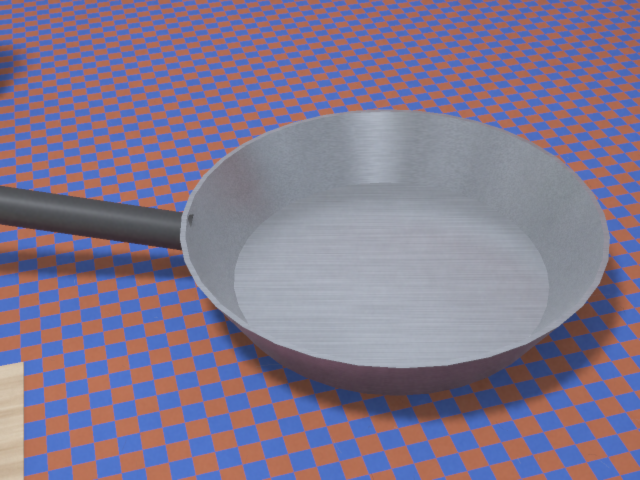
### I want to know how far the spot at pixel (607, 182) is from the camera.
620 mm

### If I'm looking through this camera, how far away is the pan seen at (373, 245)?
564 mm

### closest to cam between the spot at pixel (196, 178) and the spot at pixel (0, 323)?
the spot at pixel (0, 323)

